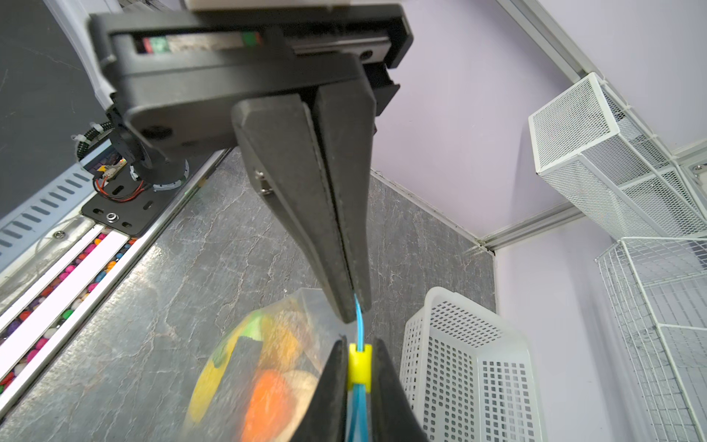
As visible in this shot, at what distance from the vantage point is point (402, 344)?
46.5 cm

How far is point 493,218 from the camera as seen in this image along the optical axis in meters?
0.710

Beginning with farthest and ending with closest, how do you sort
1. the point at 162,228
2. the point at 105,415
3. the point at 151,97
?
the point at 162,228, the point at 105,415, the point at 151,97

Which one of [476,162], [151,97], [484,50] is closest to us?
[151,97]

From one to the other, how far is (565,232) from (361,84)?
0.740m

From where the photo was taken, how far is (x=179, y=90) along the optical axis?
0.067m

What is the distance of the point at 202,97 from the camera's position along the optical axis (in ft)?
0.223

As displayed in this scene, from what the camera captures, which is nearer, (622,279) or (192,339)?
(192,339)

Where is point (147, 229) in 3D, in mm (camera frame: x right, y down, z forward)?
(-296, 23, 349)

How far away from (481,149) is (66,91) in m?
0.744

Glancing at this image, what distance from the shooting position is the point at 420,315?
0.427 metres

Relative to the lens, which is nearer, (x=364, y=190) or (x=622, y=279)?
(x=364, y=190)

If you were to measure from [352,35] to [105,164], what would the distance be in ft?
1.455

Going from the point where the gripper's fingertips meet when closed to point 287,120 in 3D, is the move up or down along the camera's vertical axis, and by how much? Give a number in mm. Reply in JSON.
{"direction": "up", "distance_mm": 76}

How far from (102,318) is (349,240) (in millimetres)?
376

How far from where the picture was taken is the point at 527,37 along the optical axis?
39.9 cm

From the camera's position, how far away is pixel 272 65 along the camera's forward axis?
76mm

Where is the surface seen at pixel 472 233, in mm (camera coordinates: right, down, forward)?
(359, 60, 770)

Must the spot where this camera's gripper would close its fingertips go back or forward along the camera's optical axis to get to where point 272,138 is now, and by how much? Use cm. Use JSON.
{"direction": "back", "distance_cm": 2.0}

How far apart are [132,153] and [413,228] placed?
526 mm

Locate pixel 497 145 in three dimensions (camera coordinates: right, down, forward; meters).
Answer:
(0.309, -0.139, 0.548)

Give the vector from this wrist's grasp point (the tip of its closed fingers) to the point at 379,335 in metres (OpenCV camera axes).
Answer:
(0.041, 0.159, 0.357)

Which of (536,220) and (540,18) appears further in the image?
(536,220)

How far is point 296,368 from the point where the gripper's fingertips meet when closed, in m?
0.328

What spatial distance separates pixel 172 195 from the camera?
14.77 inches

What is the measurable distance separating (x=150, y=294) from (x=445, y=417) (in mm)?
503

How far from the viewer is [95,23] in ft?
0.210
